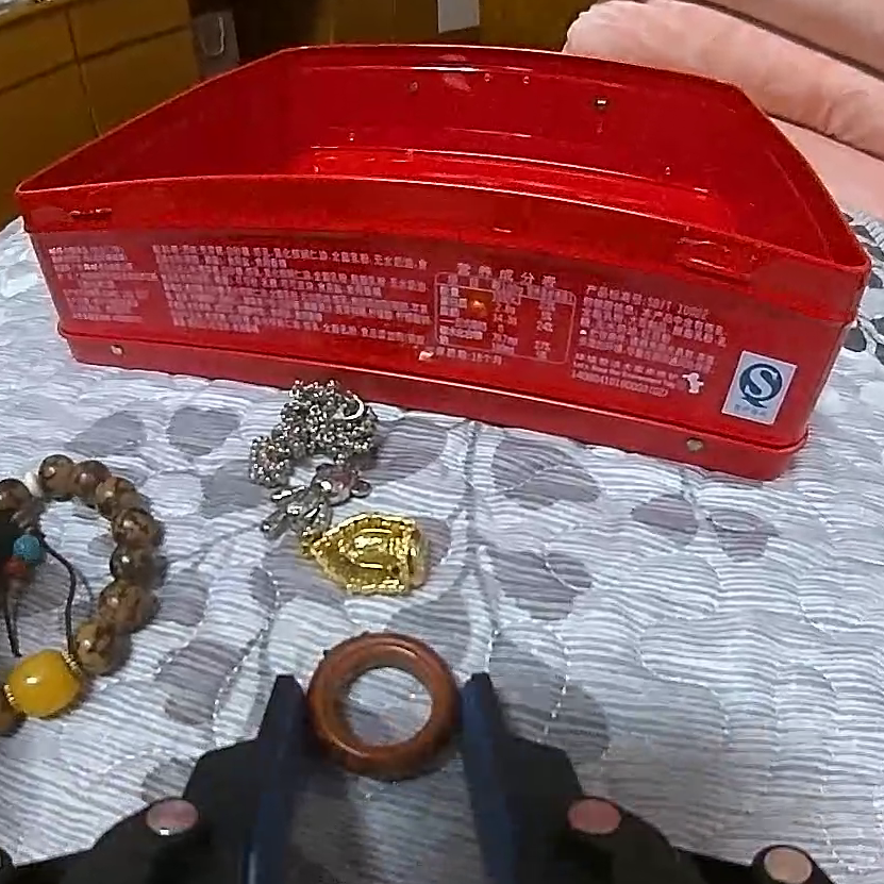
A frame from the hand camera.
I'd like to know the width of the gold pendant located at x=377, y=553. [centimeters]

1.8 cm

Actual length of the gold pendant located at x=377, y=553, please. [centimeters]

2.7 cm

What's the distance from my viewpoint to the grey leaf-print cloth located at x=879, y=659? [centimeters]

12.1 cm

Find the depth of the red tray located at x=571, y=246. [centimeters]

12.8 cm

